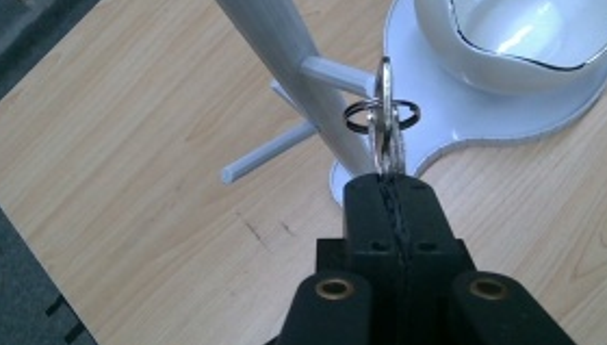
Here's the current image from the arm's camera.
What is the Euclidean distance between the spot at pixel <495, 168> and the spot at pixel <98, 226>?
[a] 60.6 cm
[b] 31.7 cm
[c] 115.8 cm
b
how far the spot at pixel <384, 287> from the spot at pixel <7, 14>
[a] 311.0 cm
[b] 151.6 cm
b
What's the depth to the spot at pixel <230, 296>?
[a] 35.0 cm
[b] 19.0 cm
a
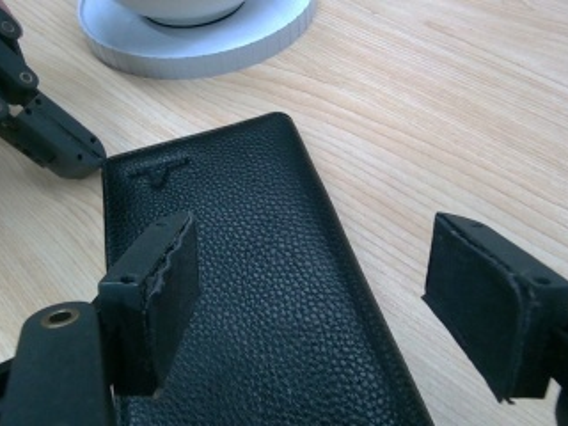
What is the Euclidean distance between the spot at pixel <6, 70> and the case located at <260, 293>?
[a] 23.9 cm
[b] 14.1 cm
[c] 4.9 cm
[d] 8.4 cm
b
how far the spot at pixel <50, 270> from the spot at pixel <490, 63>
[a] 42.4 cm
[b] 26.0 cm
[c] 112.4 cm
[d] 69.0 cm
b
What's the depth to the case located at <260, 293>?
[a] 7.0 cm
[b] 13.9 cm
[c] 27.9 cm
[d] 55.9 cm
b
